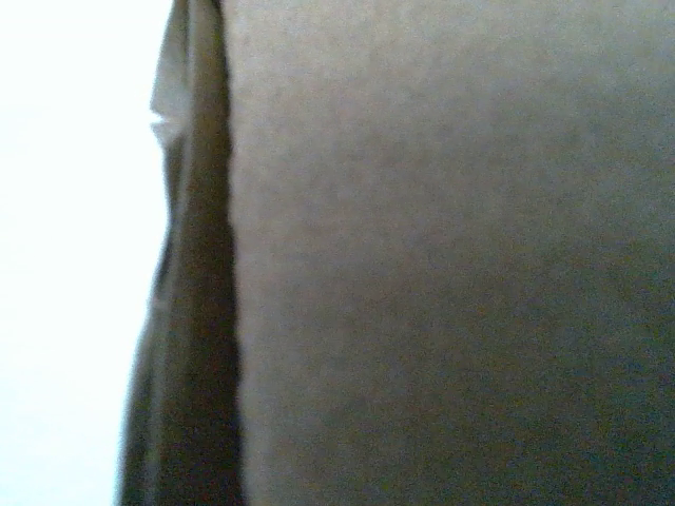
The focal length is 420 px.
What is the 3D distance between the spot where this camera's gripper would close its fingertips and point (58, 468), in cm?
15.8

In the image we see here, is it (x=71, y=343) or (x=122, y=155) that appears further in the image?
(x=122, y=155)

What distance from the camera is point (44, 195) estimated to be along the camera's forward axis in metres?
0.239

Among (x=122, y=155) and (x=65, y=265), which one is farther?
(x=122, y=155)

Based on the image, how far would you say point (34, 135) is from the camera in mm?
260

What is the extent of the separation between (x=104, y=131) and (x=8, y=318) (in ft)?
0.387

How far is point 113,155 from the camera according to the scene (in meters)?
0.241

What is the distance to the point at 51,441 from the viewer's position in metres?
0.182

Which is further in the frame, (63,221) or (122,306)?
(63,221)

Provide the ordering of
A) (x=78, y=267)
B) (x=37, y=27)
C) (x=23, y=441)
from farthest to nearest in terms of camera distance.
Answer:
(x=37, y=27) → (x=78, y=267) → (x=23, y=441)

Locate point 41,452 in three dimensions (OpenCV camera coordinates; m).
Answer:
(-0.130, 0.088, 0.180)

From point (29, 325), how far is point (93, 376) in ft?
0.166

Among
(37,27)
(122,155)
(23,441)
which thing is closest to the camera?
(23,441)

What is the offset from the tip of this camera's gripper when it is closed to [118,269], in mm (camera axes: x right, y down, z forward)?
(-113, -26, 117)

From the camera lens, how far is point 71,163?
24.5cm

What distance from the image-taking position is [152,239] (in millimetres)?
213

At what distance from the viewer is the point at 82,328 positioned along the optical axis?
20.1 centimetres

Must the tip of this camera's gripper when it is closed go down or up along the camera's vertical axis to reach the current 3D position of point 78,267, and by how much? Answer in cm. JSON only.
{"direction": "up", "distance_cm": 2.7}

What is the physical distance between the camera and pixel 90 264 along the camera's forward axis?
8.44 inches

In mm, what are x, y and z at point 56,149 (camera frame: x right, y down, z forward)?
(-173, -63, 252)

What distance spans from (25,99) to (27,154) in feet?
0.161

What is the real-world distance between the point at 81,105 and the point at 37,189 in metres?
0.062

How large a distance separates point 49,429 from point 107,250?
0.285 ft

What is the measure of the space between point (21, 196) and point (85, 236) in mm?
59

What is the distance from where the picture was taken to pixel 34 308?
0.689 feet

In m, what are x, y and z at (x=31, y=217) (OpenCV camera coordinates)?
(-0.175, -0.020, 0.234)
